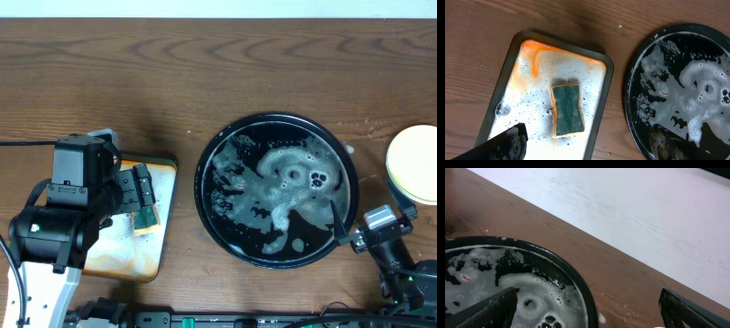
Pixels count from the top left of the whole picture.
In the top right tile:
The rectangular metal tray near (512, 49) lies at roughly 263 mm from the camera.
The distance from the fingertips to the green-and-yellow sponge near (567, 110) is 168 mm.
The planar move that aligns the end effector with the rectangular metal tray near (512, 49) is 140 mm left and 8 mm up.
